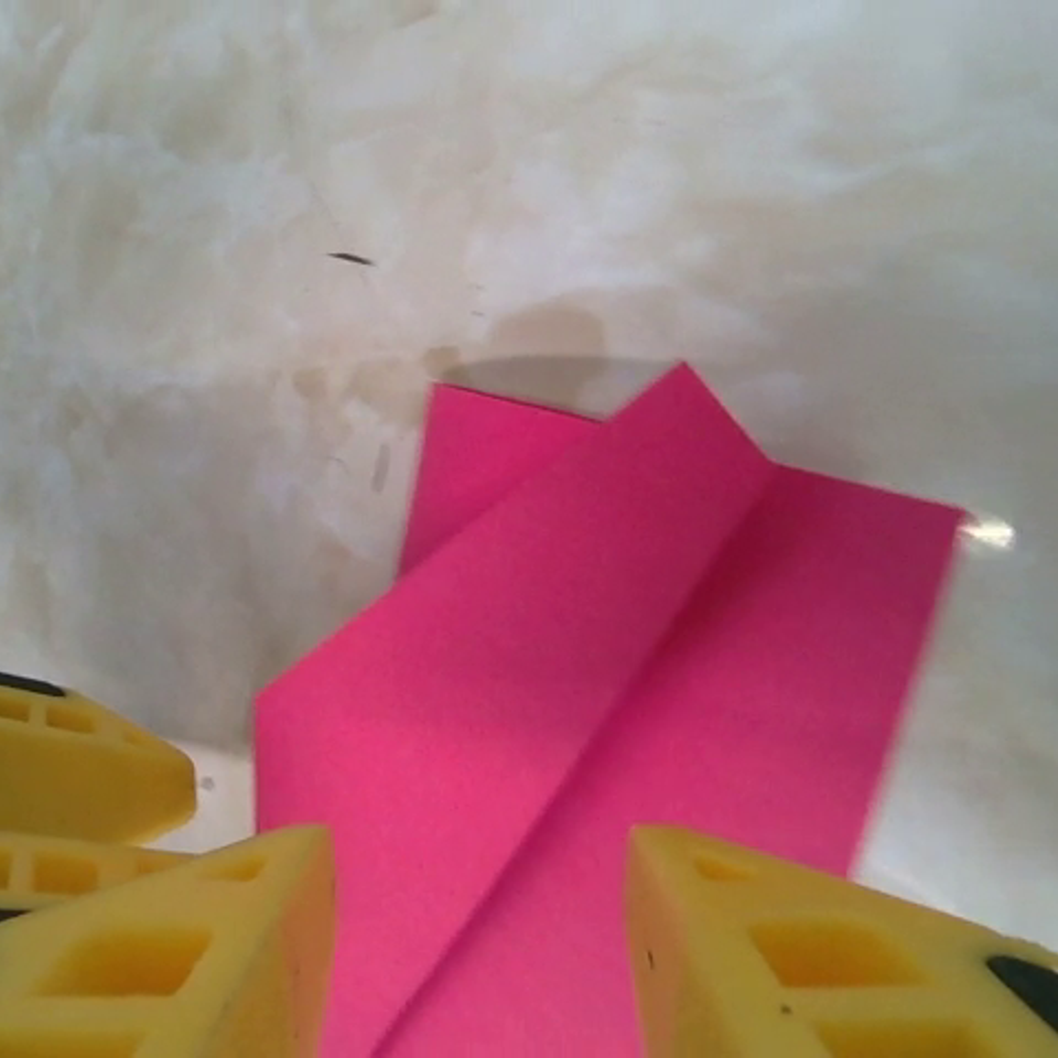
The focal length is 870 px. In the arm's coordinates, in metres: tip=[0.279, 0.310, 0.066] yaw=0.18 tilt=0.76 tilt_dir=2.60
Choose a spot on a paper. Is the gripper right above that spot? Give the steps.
Paper: at (527, 704)
Where the gripper would land: (682, 763)
Offset right in the picture ≈ -0.020 m
Offset up in the picture ≈ 0.010 m
Picture right, in the arm's axes = (cos(yaw), sin(yaw)) = (cos(0.18), sin(0.18)) = (0.984, 0.179)
Picture up, in the arm's axes = (-sin(yaw), cos(yaw)) = (-0.179, 0.984)
Move = offset right × picture right + offset up × picture up = -0.020 × (0.984, 0.179) + 0.010 × (-0.179, 0.984) = (-0.021, 0.006) m
Target = tip + move = (0.279, 0.310) + (-0.021, 0.006) = (0.258, 0.316) m
Length of the move = √((-0.021)² + 0.006²) = 0.022 m
Lined up (within 0.02 m)? 0.022 ≥ 0.02, so no
